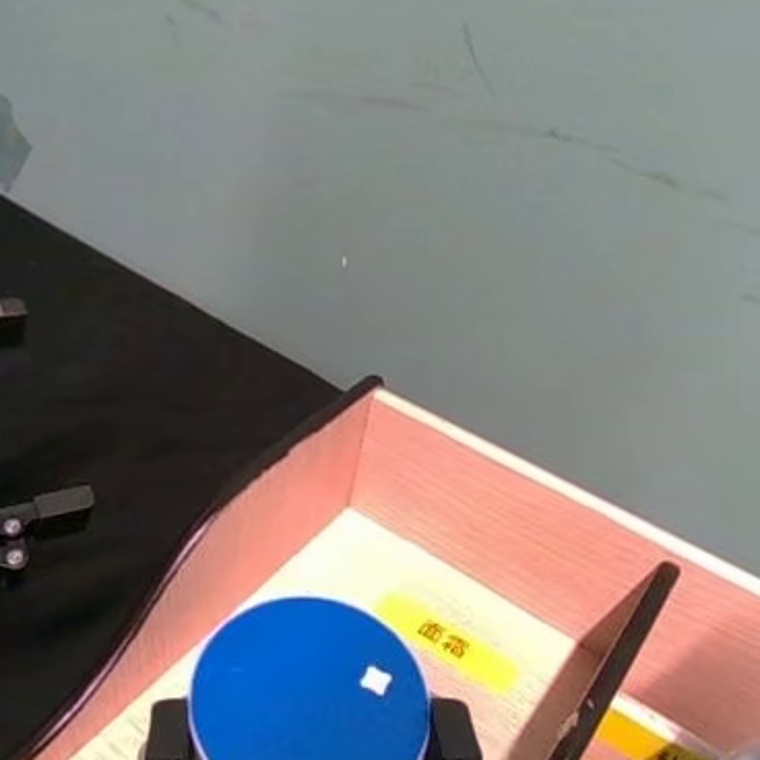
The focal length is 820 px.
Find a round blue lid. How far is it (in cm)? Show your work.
Pixel: (306, 692)
Endpoints: (188, 699), (427, 715)
Size in the image = √((427 - 188)² + (715 - 699)²) = 240 px
True size ≈ 4.5 cm
Distance = focal length · true size / size in the image = 820 · 4.5 / 240 = 15.4 cm
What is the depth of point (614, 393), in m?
0.398
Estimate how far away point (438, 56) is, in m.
0.377
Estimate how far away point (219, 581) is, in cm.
24.8
